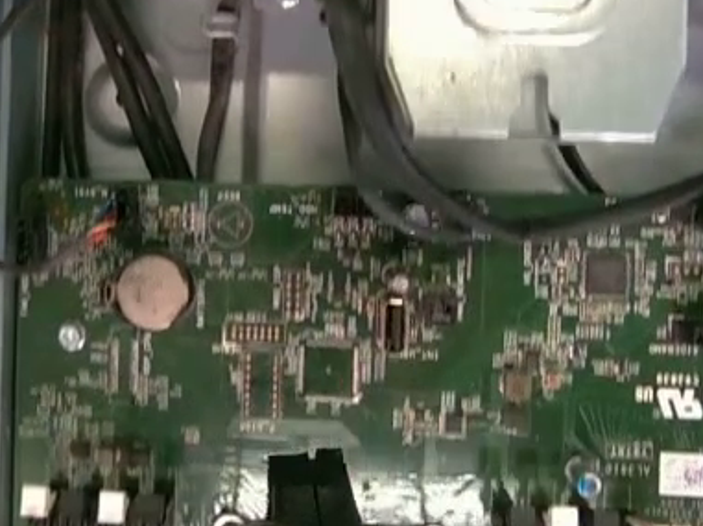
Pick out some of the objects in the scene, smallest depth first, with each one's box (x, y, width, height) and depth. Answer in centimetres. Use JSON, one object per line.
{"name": "black cable", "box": [548, 114, 57, 82], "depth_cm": 20.0}
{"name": "black cable", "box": [196, 37, 40, 146], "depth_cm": 21.8}

